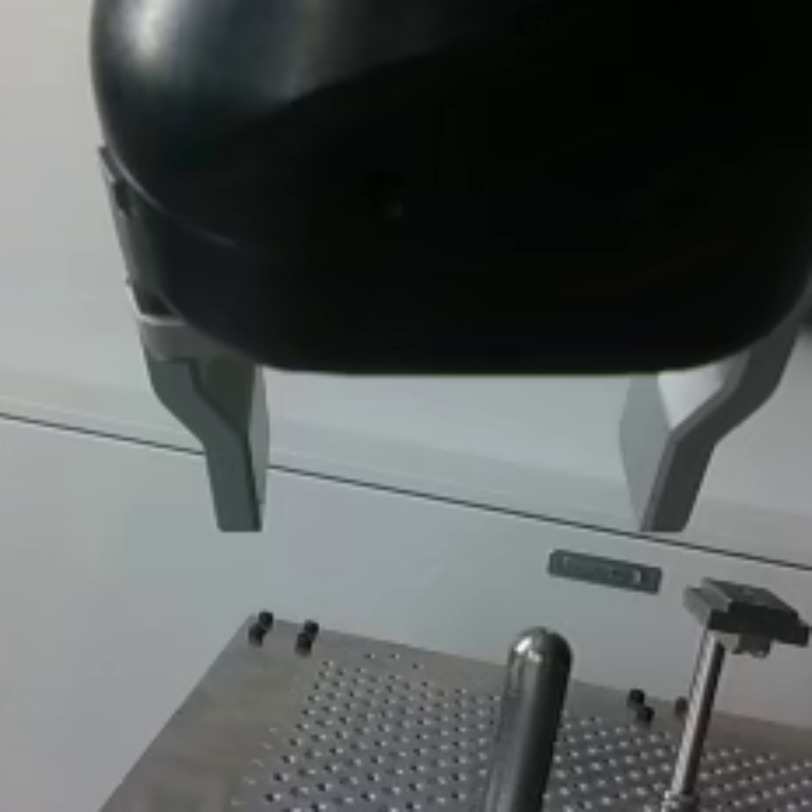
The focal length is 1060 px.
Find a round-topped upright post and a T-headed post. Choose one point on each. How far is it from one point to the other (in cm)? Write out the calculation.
Round-topped upright post: pixel (530, 701), depth ~ 19.6 cm
T-headed post: pixel (743, 621), depth ~ 46.4 cm
Gap in the image plane ~ 13.5 cm
Depth gap = 46.4 - 19.6 = 26.8 cm
Total distance = sqrt(gap in the image plane**2 + depth gap**2) = sqrt(13.5**2 + 26.8**2) = 30.0 cm
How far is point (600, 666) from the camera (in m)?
1.146
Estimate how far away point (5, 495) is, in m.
1.183
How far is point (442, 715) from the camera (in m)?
0.585
